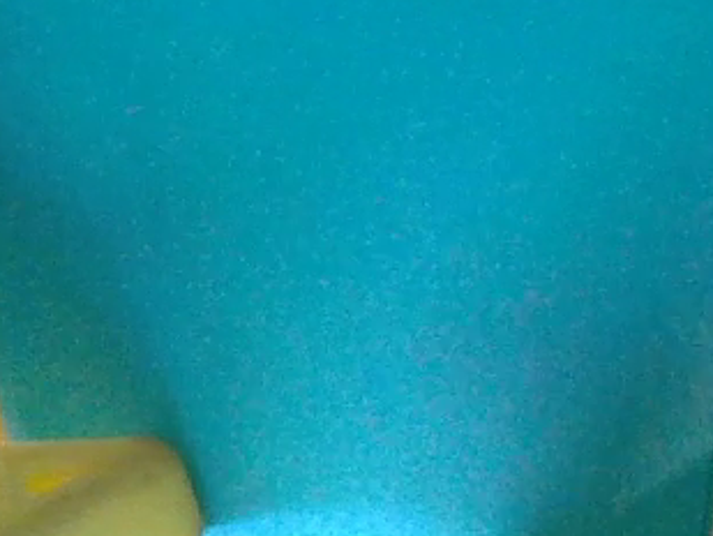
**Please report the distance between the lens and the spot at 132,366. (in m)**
0.103 m or so.

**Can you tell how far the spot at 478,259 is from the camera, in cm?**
Somewhere near 7.2 cm.

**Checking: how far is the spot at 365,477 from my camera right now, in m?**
0.089 m from the camera.

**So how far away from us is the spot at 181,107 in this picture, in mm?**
Looks like 86 mm.

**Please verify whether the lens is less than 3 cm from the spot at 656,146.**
Nope

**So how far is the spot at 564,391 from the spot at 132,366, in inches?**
Estimated: 2.1 in.

